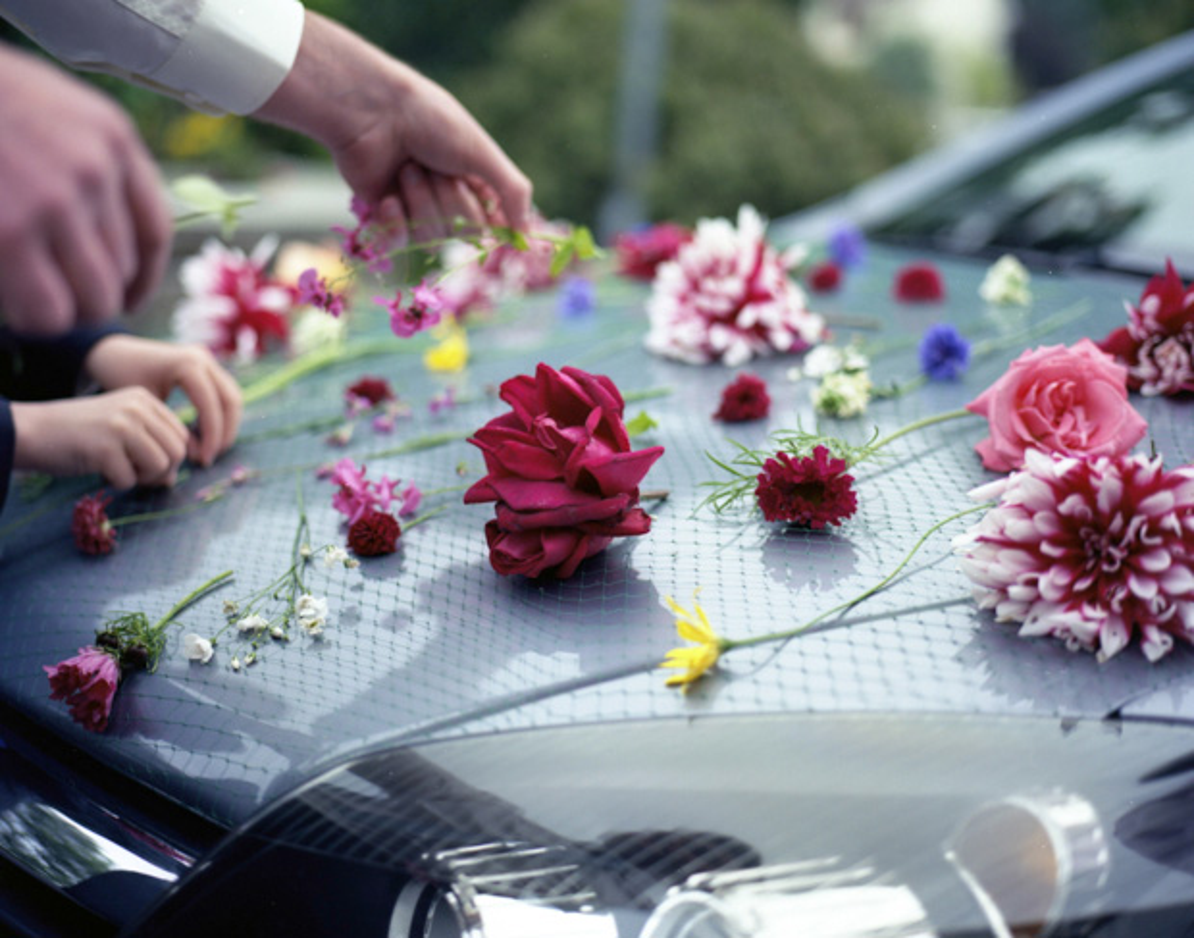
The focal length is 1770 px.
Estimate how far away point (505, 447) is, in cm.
84.5
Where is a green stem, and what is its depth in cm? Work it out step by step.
Location: (857, 598)
Edge pixels: (723, 650), (992, 505)
Span in pixels = sqrt((992 - 723)^2 + (650 - 505)^2) = 306 px
True span ≈ 13.4 cm
Depth = focal length * true span / span in pixels = 1770 * 13.4 / 306 = 77.5 cm
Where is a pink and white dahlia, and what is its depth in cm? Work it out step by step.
Location: (730, 297)
Edge pixels: (648, 305), (804, 293)
Span in pixels = sqrt((804 - 648)^2 + (305 - 293)^2) = 156 px
True span ≈ 10.4 cm
Depth = focal length * true span / span in pixels = 1770 * 10.4 / 156 = 118.0 cm
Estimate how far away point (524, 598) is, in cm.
84.3
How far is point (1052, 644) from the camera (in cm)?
78.1
